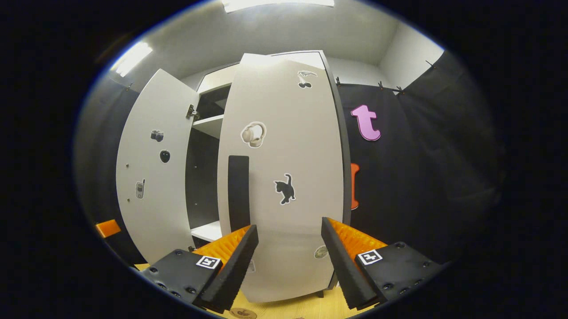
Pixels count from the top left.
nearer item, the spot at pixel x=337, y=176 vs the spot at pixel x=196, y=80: spot at pixel x=337, y=176
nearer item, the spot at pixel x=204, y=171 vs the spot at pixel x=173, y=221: spot at pixel x=173, y=221
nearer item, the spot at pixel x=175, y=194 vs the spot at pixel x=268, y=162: spot at pixel x=268, y=162
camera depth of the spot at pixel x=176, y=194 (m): 0.362
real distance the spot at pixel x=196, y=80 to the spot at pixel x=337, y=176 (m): 2.075
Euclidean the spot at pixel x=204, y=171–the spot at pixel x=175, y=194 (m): 0.195
